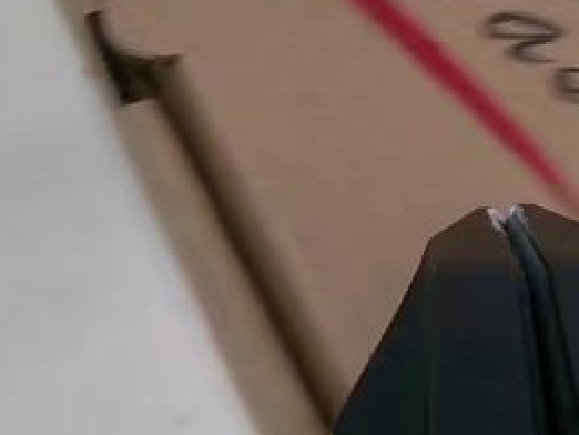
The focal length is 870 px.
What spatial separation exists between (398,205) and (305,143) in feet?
0.046

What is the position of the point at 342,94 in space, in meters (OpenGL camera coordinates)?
(0.007, 0.016, -0.115)

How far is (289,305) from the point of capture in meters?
0.103

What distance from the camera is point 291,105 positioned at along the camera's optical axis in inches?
4.45

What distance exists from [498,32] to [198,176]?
0.155 feet

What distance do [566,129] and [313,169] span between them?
0.120ft

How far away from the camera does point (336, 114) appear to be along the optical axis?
11.3cm

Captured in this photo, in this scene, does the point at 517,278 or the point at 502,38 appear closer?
the point at 517,278

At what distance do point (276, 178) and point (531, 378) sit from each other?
0.164 feet

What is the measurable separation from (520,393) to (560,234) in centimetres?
2.4

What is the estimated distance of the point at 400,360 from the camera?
6.9 centimetres

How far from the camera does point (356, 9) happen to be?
0.405 ft

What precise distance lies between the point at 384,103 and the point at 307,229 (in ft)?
0.072

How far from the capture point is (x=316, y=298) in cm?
10.1

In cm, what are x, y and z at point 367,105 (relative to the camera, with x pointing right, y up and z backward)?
(1.0, 1.5, -11.5)

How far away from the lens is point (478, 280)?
0.243 feet

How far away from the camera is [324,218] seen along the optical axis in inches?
4.18

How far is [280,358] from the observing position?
10.8 centimetres

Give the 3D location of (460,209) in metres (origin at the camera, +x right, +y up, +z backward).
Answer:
(0.022, 0.001, -0.110)
